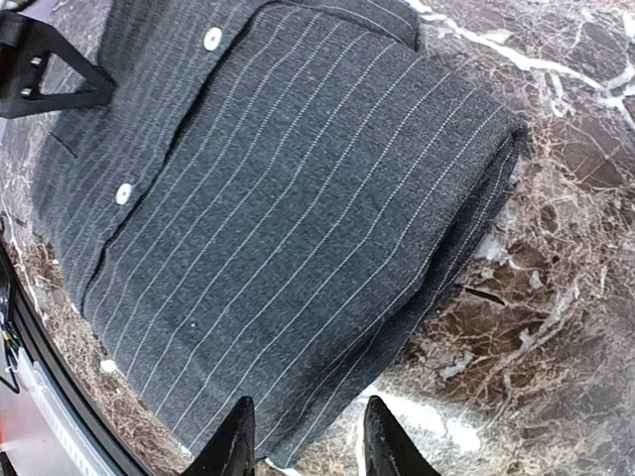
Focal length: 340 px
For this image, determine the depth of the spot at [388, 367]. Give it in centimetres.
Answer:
approx. 14 centimetres
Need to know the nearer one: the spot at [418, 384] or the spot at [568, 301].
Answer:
the spot at [568, 301]
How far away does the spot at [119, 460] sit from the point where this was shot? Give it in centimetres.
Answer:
approx. 22 centimetres
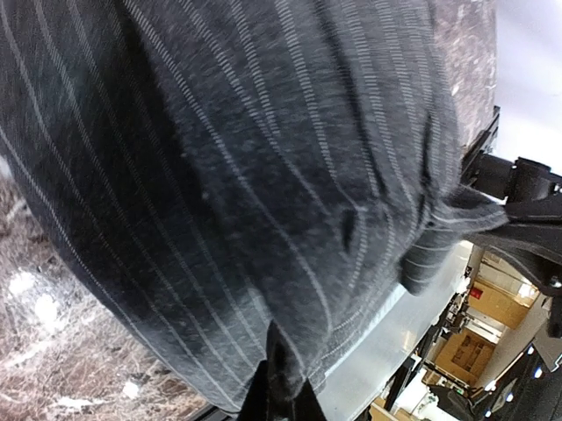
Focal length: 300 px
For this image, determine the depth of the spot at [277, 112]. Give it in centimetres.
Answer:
approx. 9 centimetres
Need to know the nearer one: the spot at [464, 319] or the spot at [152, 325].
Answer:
the spot at [152, 325]
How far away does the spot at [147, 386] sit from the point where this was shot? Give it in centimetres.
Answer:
approx. 14 centimetres
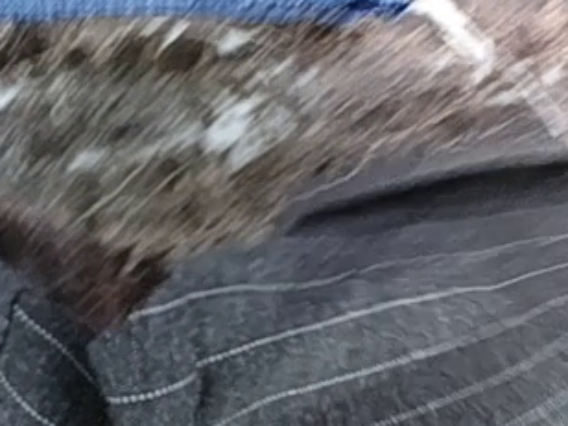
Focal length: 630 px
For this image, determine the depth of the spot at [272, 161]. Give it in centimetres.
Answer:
approx. 24 centimetres
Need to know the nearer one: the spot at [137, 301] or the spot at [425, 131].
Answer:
the spot at [137, 301]
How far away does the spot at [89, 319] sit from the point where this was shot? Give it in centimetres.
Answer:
approx. 21 centimetres
